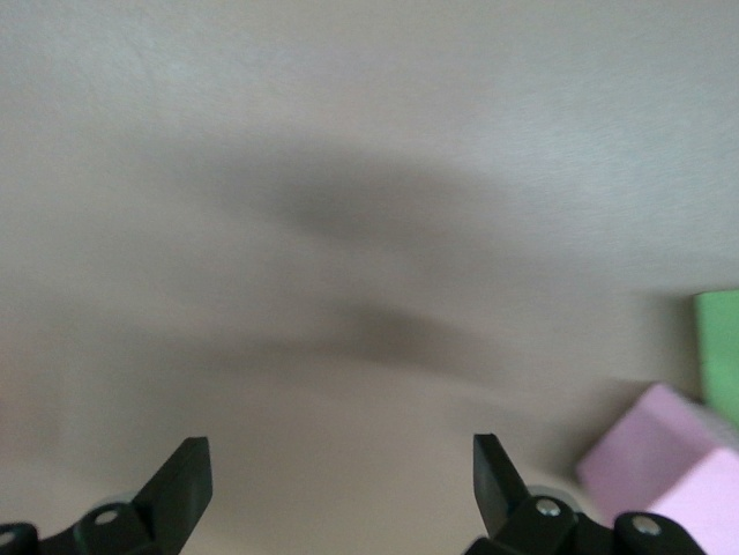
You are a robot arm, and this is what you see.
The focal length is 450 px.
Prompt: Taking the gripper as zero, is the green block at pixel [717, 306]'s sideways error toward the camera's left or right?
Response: right

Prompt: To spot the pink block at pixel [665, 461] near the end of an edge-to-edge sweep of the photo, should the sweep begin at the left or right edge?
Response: left

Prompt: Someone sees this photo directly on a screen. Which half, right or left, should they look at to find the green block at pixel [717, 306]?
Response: right

